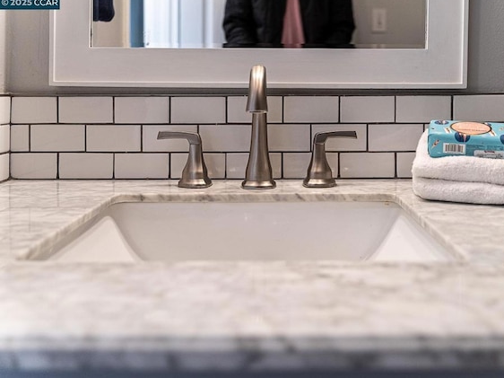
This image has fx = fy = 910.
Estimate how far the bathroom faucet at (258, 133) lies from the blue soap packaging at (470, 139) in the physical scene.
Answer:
1.0 feet.
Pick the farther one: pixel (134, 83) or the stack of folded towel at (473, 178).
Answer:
Pixel (134, 83).
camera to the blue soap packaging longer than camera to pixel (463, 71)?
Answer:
No.
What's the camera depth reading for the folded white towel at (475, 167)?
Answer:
4.1 feet.
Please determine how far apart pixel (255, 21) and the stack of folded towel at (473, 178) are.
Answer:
1.5 feet.
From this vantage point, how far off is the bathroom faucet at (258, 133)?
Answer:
4.5 feet.
